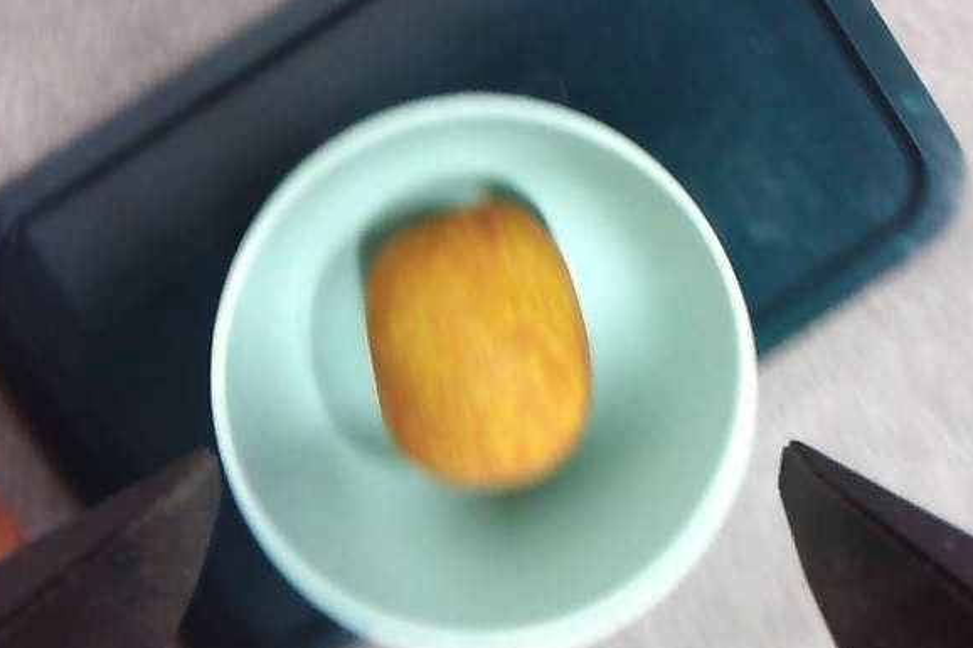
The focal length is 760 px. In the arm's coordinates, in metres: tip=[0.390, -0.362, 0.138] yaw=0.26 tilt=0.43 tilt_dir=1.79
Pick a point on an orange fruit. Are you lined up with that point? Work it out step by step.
Orange fruit: pixel (480, 345)
Where the gripper would land: (502, 424)
Offset right in the picture ≈ -0.005 m
Offset up in the picture ≈ 0.020 m
Picture right, in the arm's axes = (cos(yaw), sin(yaw)) = (cos(0.26), sin(0.26)) = (0.966, 0.257)
Picture up, in the arm's axes = (-sin(yaw), cos(yaw)) = (-0.257, 0.966)
Move = offset right × picture right + offset up × picture up = -0.005 × (0.966, 0.257) + 0.020 × (-0.257, 0.966) = (-0.010, 0.018) m
Goal = tip + move = (0.390, -0.362) + (-0.010, 0.018) = (0.380, -0.344) m
Distance to move = √((-0.010)² + 0.018²) = 0.021 m
Lined up (within 0.02 m)? 0.021 ≥ 0.02, so no
